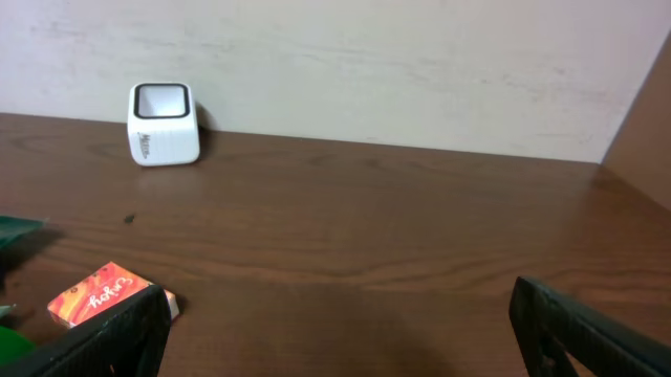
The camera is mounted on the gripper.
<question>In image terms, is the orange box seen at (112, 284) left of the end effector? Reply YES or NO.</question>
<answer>YES</answer>
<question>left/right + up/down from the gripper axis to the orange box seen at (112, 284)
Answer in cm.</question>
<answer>left: 16.7, then down: 10.2</answer>
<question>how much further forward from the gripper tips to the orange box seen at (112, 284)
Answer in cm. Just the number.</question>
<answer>12.9</answer>
